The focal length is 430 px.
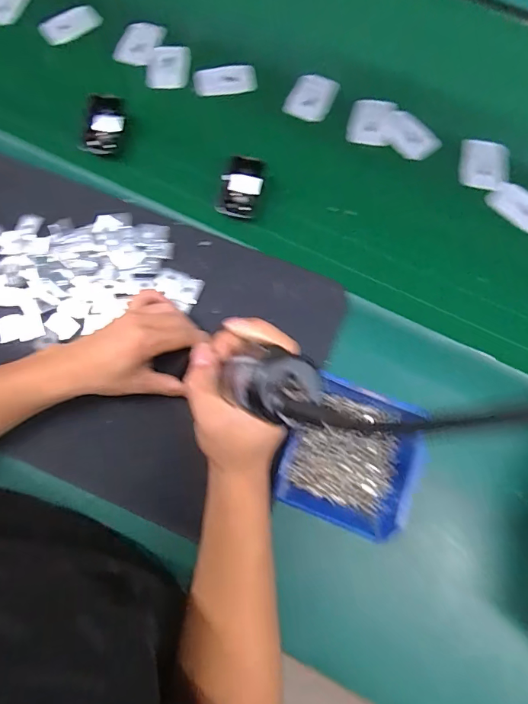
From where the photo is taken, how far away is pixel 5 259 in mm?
463

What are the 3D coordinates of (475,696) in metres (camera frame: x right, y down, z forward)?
(0.186, 0.301, 0.420)

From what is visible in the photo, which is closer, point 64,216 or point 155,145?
point 64,216

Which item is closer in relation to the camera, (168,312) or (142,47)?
(168,312)

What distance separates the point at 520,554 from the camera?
0.447 m

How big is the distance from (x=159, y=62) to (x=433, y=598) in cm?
70.9

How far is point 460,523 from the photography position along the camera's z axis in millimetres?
463

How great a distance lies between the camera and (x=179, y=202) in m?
0.505

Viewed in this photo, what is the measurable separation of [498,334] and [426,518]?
21.5cm

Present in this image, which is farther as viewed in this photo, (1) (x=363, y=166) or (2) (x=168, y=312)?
(1) (x=363, y=166)

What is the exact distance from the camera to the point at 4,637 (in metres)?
0.206

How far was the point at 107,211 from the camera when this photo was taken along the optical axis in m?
0.475

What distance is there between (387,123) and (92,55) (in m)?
0.420

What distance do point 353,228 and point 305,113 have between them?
0.566 ft

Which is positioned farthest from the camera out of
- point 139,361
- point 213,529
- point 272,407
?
point 139,361

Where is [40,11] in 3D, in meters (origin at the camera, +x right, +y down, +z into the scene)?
(-0.324, -0.493, 0.559)

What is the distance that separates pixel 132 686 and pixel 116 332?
0.846 ft

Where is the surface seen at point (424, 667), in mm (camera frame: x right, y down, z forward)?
(146, 285, 430)

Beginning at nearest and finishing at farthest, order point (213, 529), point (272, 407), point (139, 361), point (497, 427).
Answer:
point (272, 407), point (213, 529), point (139, 361), point (497, 427)

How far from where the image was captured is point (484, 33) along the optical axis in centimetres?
65.6

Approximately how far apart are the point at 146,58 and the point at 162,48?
0.089ft

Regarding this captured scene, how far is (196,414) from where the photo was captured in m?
0.288

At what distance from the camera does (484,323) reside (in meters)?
0.494
